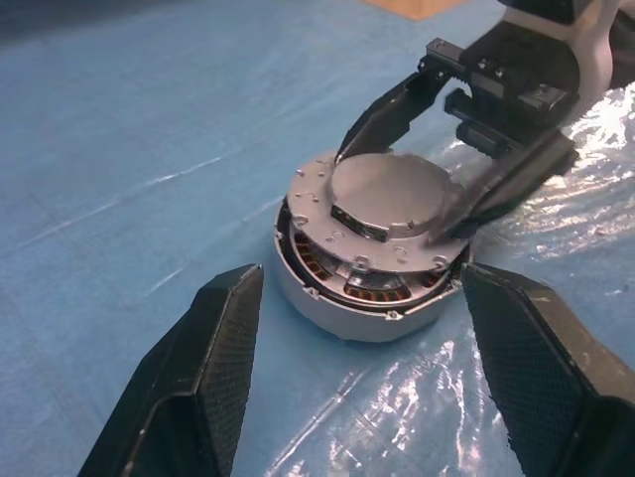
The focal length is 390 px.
Can you estimate how far the lid at <382, 198> is from the motor housing at <342, 302>? (in centimeters)

4.8 cm.

Report the depth value at the lid at <382, 198>. (in centimeters)

16.8 cm.

How far off is the spot at <526, 234> from whoever took this picture? (in centimeters)

24.3 cm.

Is the motor housing at <342, 302> farther from the camera than the spot at <443, 353>? Answer yes or no.

No.

